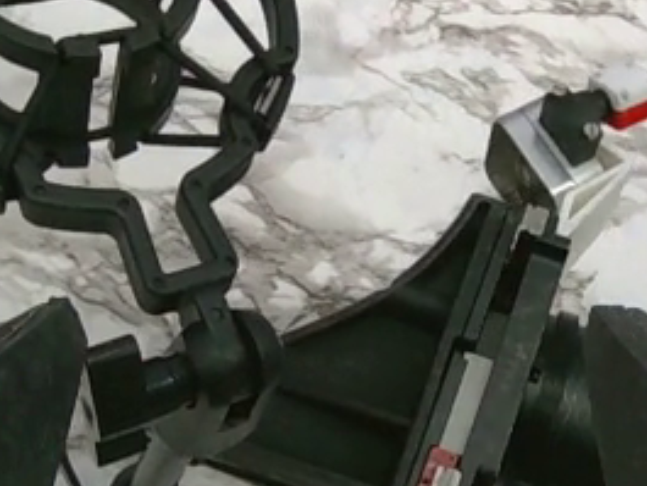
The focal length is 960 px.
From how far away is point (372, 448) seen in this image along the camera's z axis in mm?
268

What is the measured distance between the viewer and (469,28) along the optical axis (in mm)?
608

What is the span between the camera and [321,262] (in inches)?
19.71

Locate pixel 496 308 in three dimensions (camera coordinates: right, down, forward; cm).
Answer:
(5.0, 1.9, 27.2)

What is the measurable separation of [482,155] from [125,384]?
370 millimetres

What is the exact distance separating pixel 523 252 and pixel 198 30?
0.32 m

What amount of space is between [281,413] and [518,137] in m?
0.12

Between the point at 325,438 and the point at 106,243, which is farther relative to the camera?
the point at 106,243

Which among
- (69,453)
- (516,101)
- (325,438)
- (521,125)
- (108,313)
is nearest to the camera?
(325,438)

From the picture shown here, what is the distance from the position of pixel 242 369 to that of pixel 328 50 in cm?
36.4

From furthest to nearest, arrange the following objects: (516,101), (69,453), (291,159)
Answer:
(516,101) → (291,159) → (69,453)

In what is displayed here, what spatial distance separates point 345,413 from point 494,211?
2.88 inches

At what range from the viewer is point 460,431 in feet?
0.84

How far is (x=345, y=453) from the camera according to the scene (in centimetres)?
26.8

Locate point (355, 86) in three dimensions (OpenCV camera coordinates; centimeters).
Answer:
(1.9, -9.2, 55.9)

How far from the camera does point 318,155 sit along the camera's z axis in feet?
1.74

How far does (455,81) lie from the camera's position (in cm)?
58.3

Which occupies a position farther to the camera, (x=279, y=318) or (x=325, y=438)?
(x=279, y=318)

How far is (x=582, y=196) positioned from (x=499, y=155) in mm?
35

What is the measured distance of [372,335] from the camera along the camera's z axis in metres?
0.28

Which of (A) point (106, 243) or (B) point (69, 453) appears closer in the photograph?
(B) point (69, 453)

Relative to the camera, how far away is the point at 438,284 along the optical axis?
0.906ft

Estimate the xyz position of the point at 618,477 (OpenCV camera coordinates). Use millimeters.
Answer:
(41, 32, 130)
